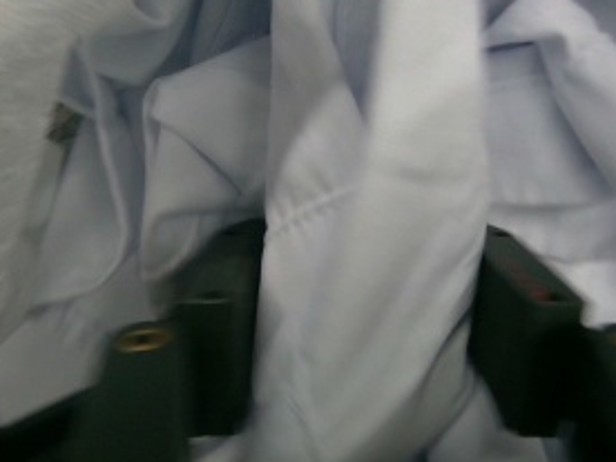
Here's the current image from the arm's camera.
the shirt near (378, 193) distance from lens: 7.9 cm
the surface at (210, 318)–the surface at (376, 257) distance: 2.8 cm
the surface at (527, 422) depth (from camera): 7.3 cm
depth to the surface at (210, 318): 7.4 cm
